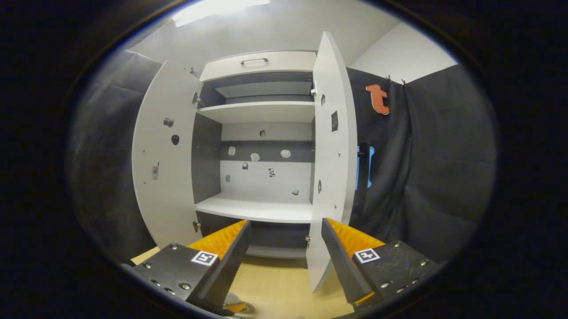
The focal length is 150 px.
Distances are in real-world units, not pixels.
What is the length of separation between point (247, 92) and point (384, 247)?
798 mm

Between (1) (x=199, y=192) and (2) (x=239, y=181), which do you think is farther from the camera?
(2) (x=239, y=181)

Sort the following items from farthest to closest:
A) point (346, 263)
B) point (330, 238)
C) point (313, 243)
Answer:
point (313, 243), point (330, 238), point (346, 263)

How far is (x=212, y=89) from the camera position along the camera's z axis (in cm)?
53.1

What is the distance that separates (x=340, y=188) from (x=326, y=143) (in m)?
0.134

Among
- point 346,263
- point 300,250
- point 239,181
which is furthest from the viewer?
point 239,181

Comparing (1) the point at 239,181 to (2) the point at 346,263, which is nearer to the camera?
(2) the point at 346,263

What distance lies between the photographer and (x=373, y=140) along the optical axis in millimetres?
786

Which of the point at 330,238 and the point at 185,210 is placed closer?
the point at 330,238

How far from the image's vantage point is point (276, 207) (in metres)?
0.619

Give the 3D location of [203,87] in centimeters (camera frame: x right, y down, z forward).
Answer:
(-34.5, -36.6, 45.4)

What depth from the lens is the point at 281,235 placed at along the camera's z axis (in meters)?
0.723

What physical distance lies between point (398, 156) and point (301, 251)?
0.939 m

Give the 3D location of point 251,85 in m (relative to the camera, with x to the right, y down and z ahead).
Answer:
(-0.153, -0.411, 0.559)

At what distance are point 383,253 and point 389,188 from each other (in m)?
1.038

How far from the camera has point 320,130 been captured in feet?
1.213

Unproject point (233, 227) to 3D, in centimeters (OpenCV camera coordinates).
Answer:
(-5.1, 7.4, 12.3)

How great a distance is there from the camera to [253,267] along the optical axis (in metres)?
0.560

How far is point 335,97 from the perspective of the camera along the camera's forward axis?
22.4 centimetres

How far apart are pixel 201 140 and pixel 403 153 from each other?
1.258 metres

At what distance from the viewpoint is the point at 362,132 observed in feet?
2.566

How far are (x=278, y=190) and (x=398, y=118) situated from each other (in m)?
1.037

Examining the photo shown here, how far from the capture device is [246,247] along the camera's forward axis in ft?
0.374
